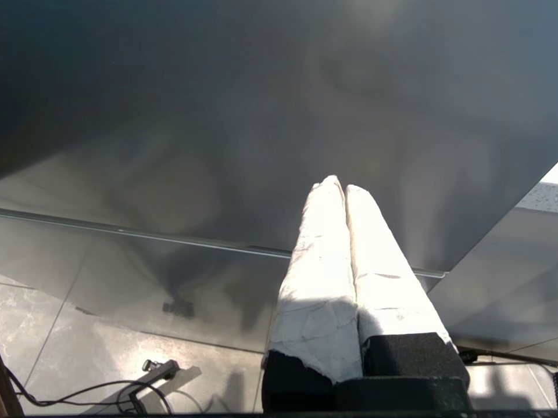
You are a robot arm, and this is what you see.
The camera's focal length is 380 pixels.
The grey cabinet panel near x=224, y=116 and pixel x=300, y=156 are 41mm apart.
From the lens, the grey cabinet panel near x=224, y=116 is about 175mm away.
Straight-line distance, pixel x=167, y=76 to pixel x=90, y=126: 68mm.
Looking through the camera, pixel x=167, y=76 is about 161mm away.
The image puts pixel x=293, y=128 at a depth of 171mm.
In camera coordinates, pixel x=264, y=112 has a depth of 167mm.
